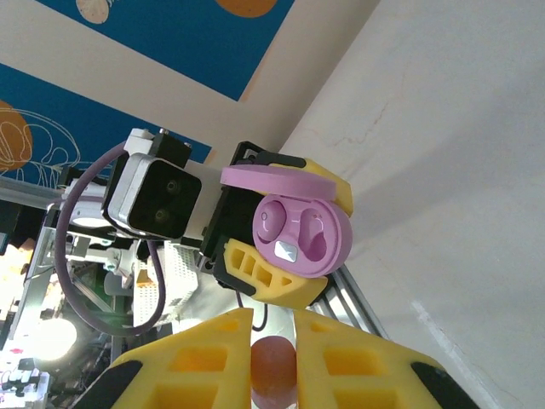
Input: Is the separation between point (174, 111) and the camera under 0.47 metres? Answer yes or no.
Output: No.
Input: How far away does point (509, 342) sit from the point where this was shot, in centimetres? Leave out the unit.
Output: 33.4
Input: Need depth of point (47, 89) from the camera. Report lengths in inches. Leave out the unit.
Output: 24.0
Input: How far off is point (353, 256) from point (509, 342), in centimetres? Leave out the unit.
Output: 22.7
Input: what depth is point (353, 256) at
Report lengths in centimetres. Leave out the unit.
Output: 52.5
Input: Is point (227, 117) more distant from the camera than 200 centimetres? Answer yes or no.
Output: No.
